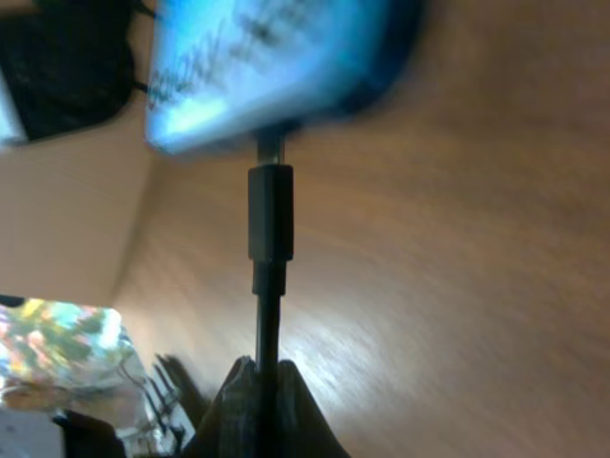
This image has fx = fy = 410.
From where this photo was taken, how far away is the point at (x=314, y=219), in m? 0.372 m.
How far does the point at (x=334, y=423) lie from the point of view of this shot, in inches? 11.8 in.
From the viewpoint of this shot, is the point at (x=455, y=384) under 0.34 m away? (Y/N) Y.
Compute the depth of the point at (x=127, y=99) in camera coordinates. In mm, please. 205 mm.
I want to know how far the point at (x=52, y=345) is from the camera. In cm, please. 224.3 cm.
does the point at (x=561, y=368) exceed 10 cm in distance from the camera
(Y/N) Y.
